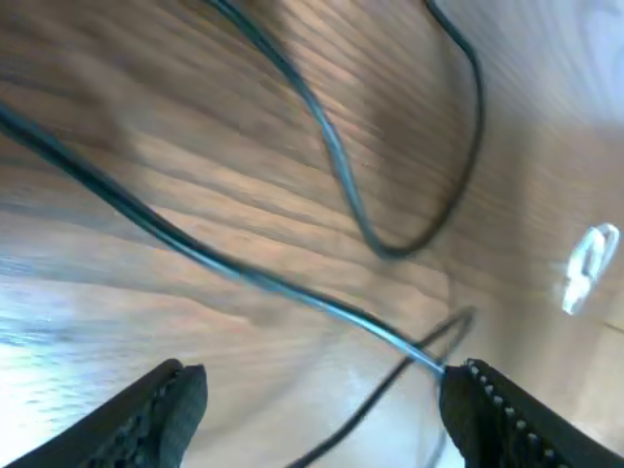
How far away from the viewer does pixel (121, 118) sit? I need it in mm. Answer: 120 millimeters
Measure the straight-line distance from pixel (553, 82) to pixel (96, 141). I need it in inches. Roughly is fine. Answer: 13 inches
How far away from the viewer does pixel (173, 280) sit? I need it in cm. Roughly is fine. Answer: 15 centimeters
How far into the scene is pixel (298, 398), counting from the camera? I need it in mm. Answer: 212 millimeters
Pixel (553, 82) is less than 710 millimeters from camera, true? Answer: yes
